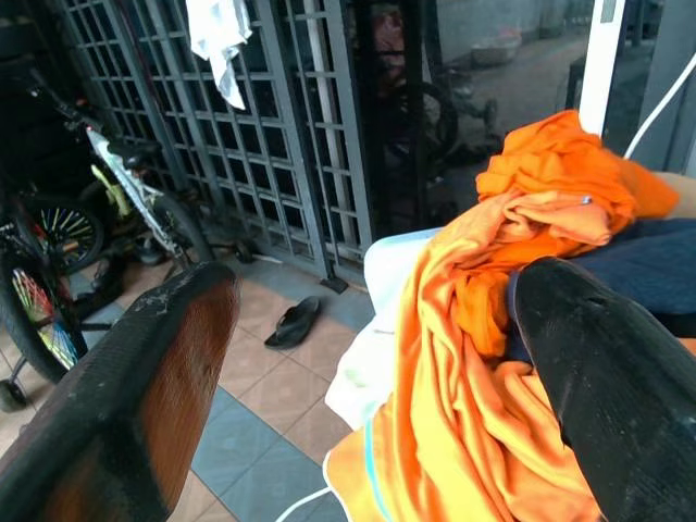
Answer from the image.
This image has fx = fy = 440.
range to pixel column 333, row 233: 54.5 inches
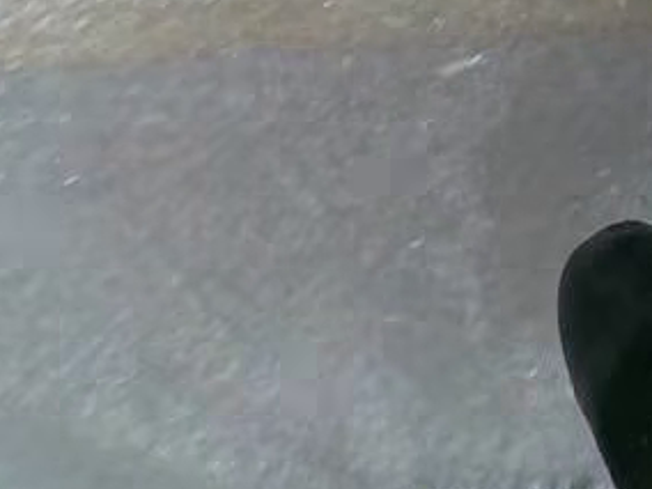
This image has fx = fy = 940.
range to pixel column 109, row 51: 9.8 inches
